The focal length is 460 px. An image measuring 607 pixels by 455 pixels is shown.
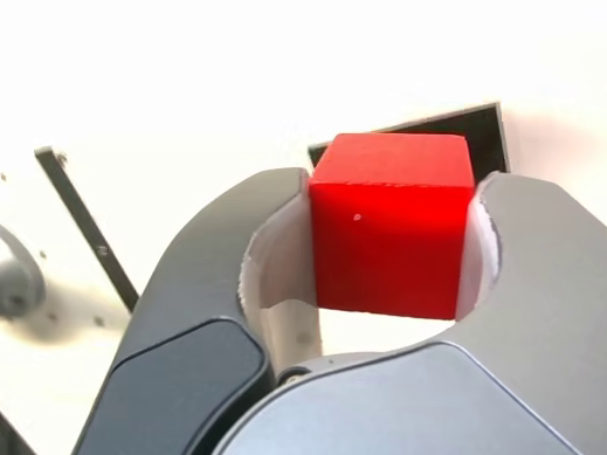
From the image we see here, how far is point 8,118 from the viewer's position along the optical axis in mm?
301

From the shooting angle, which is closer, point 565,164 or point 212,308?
point 212,308

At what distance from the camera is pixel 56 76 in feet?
0.894

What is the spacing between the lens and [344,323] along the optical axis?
0.990 ft

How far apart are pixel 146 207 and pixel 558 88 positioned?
245 mm

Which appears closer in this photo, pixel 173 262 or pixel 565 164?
pixel 173 262

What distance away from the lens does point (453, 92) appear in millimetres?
209

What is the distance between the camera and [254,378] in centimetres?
6.6

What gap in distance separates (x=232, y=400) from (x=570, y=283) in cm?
5.3

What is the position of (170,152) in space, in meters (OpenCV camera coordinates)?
(-0.080, -0.045, 0.275)

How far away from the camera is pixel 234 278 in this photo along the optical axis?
82mm

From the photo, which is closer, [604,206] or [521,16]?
[521,16]

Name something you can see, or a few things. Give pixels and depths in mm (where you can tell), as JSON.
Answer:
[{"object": "strip", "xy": [85, 221], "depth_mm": 328}, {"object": "red cube", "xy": [391, 226]}]

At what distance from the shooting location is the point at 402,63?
0.209m

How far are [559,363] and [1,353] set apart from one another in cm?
53.8

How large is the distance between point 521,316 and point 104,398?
61 mm

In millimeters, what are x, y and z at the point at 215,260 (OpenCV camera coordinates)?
(-17, 6, 87)

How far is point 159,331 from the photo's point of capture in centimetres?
7.4
